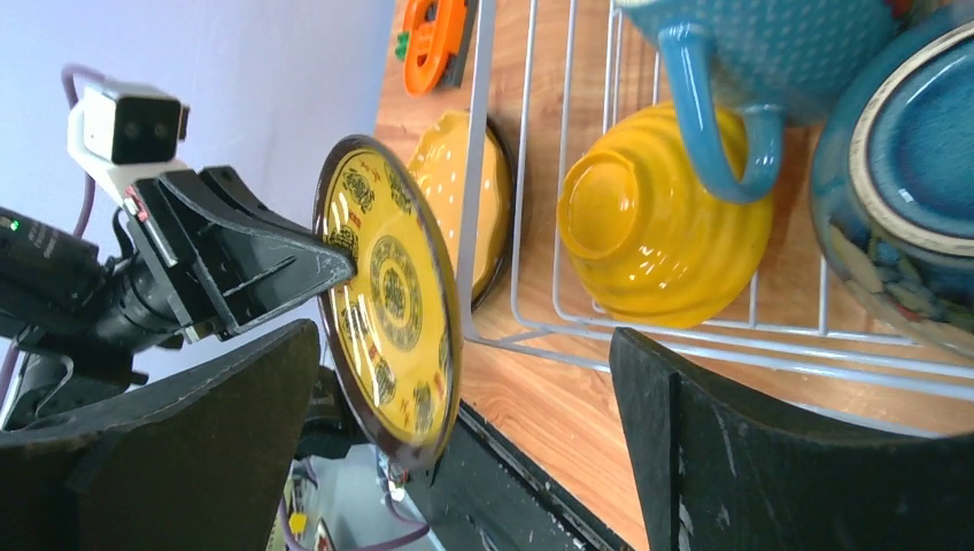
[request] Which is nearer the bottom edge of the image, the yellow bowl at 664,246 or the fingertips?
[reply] The fingertips
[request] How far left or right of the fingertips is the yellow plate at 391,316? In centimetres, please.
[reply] Left 3.9 cm
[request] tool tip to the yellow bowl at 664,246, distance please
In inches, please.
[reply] 4.8 in
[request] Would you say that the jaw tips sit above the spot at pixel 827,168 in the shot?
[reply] No
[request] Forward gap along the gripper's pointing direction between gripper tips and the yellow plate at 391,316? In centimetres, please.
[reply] 5.8 cm
